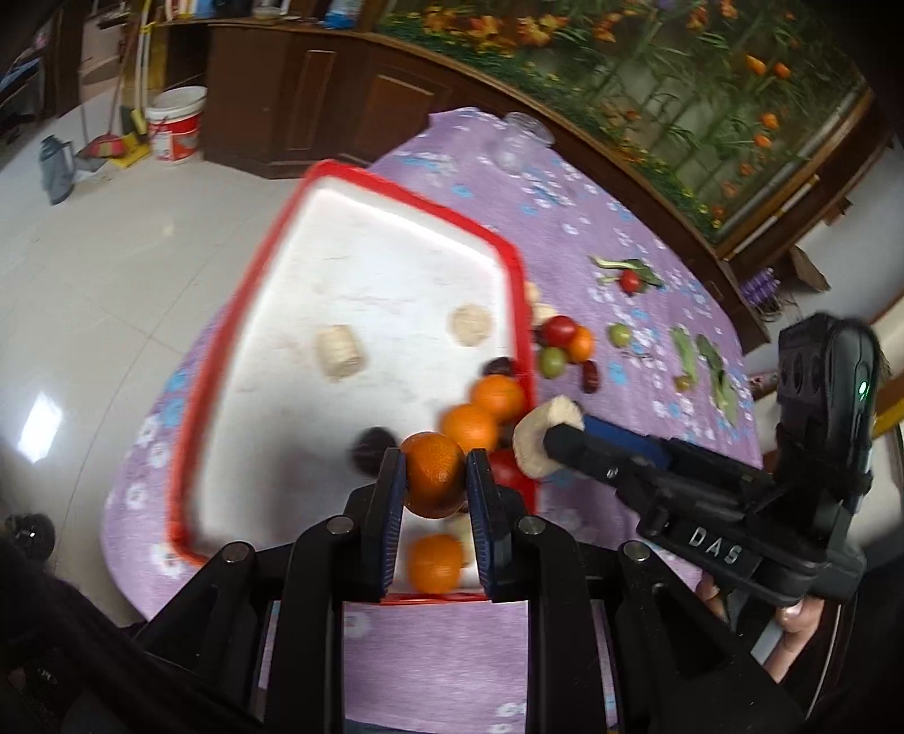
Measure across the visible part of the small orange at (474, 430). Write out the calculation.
True size ≈ 3.7 cm
Edges: (450, 409), (494, 448)
Size in pixels = √((494 − 450)² + (448 − 409)²) = 59 px
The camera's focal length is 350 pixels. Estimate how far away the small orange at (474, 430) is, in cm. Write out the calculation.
Depth = focal length × true size ÷ size in pixels = 350 × 3.7 ÷ 59 = 21.9 cm
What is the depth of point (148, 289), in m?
0.874
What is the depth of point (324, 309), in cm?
22.5
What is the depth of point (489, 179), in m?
0.435
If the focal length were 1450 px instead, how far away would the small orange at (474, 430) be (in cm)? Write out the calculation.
Depth = focal length × true size ÷ size in pixels = 1450 × 3.7 ÷ 59 = 90.9 cm
